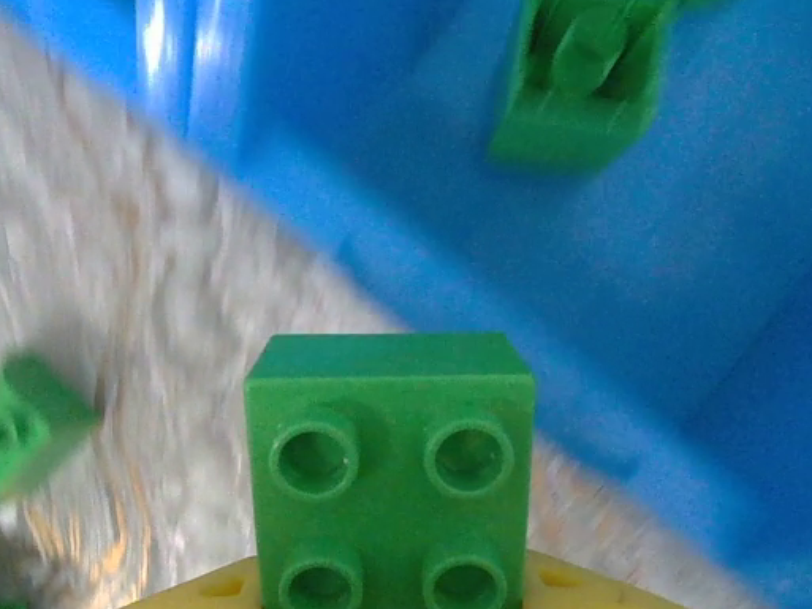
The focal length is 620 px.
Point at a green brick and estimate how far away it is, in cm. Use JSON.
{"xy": [391, 438], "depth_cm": 6.6}
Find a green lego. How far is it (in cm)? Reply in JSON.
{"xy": [26, 419], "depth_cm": 15.3}
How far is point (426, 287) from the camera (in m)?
0.125
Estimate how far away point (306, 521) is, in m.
0.068
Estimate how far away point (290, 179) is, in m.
0.125
